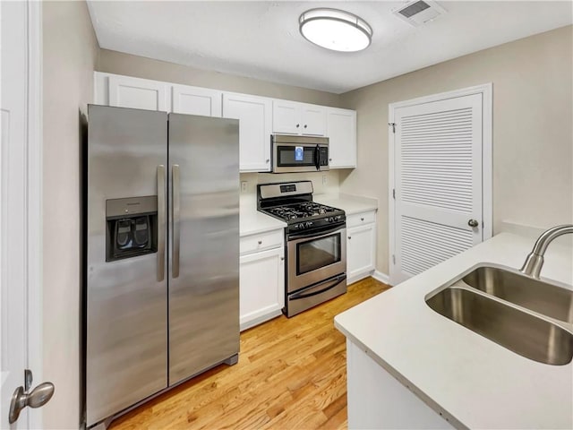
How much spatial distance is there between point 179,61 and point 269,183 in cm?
143

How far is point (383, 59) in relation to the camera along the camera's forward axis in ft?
8.08

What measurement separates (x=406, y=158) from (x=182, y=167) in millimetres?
2296

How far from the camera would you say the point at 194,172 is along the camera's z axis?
5.71ft

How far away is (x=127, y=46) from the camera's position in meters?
2.15

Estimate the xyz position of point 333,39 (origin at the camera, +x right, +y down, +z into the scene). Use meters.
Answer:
(0.31, -1.17, 1.87)

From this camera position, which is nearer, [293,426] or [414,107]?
[293,426]

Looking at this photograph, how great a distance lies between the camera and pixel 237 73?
278cm

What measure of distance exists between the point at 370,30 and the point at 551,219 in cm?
190

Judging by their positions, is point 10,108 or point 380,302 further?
point 380,302

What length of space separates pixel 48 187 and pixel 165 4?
4.34 feet

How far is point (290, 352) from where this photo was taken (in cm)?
219

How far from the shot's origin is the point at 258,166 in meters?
2.74

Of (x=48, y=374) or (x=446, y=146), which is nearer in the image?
(x=48, y=374)

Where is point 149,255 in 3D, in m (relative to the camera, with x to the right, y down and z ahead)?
(-0.80, 0.24, 1.62)

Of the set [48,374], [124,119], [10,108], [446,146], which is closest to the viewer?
[10,108]

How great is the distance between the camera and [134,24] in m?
1.84

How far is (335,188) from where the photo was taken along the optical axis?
385cm

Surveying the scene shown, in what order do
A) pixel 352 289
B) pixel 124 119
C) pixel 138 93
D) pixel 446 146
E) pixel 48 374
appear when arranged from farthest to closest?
pixel 352 289 → pixel 446 146 → pixel 138 93 → pixel 124 119 → pixel 48 374

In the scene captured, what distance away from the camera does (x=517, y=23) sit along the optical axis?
6.17 feet

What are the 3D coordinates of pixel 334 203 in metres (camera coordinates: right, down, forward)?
(0.60, -0.14, 3.49)

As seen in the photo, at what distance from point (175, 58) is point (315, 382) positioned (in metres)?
2.76

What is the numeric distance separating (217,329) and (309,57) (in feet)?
7.55
